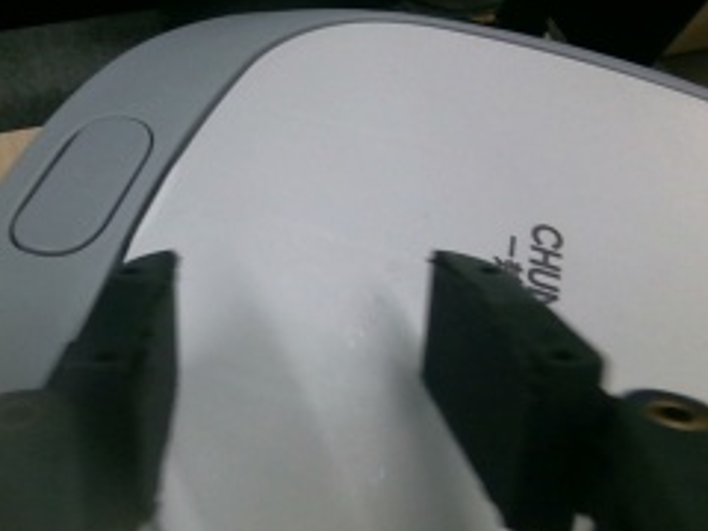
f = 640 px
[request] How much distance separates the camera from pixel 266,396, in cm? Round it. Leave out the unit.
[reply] 12
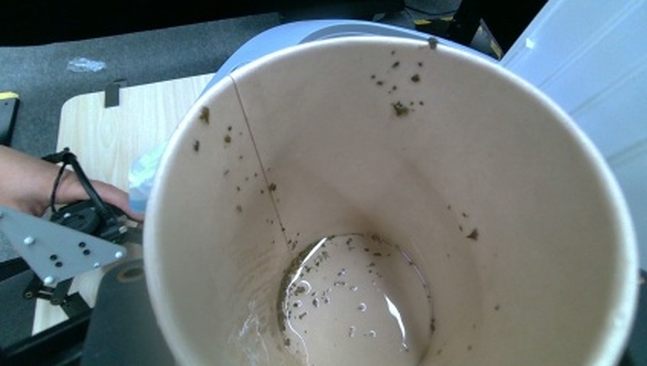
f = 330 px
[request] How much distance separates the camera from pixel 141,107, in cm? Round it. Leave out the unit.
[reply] 50
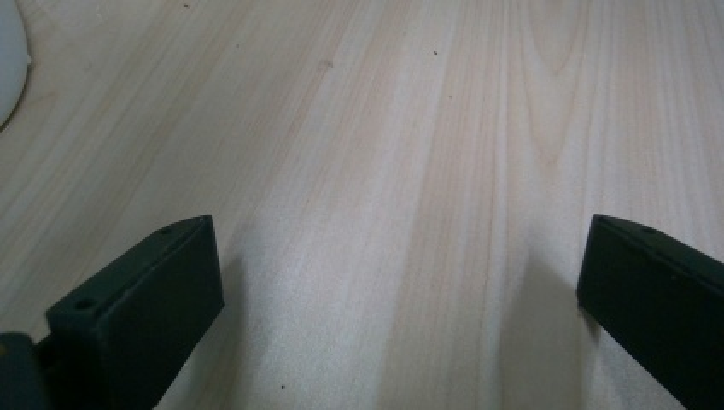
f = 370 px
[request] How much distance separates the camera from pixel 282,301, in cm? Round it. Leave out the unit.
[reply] 10
